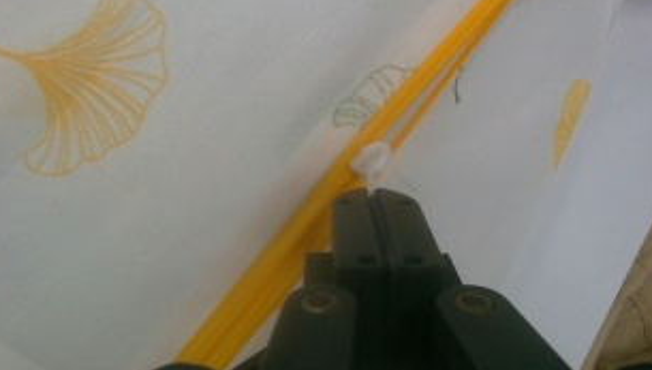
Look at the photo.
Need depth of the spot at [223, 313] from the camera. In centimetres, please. Somewhere near 15.3 centimetres.
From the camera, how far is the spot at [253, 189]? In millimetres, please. The depth is 167 millimetres.
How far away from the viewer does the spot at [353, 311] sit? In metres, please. It's about 0.069 metres away.
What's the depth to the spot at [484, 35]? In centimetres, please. That's 21.1 centimetres.
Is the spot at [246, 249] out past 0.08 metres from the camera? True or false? true
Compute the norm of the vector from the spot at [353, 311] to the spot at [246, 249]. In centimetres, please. Roughly 9.9 centimetres.
